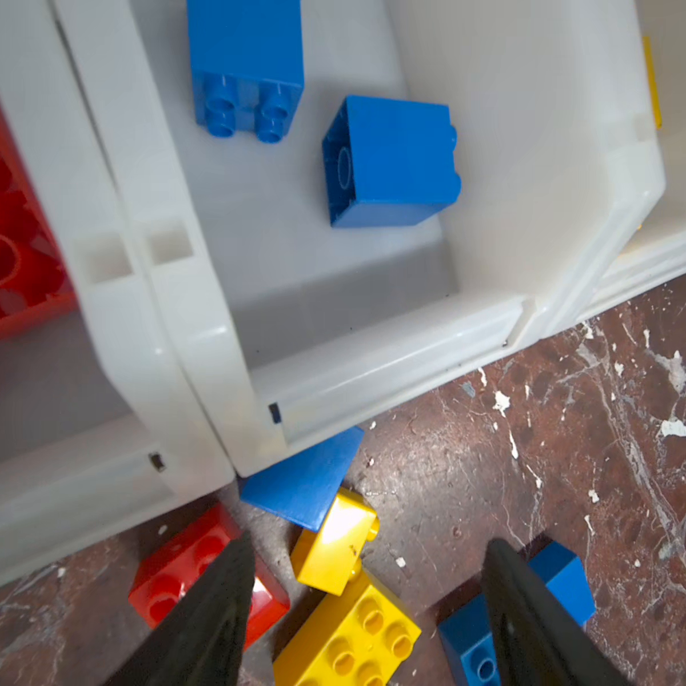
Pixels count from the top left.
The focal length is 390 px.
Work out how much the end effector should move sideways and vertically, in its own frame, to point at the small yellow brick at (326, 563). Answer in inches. left: 0.6 / down: 1.8
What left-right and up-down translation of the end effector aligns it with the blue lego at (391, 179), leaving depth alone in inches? right: 0.4 / up: 3.0
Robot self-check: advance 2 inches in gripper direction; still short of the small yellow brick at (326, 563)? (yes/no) no
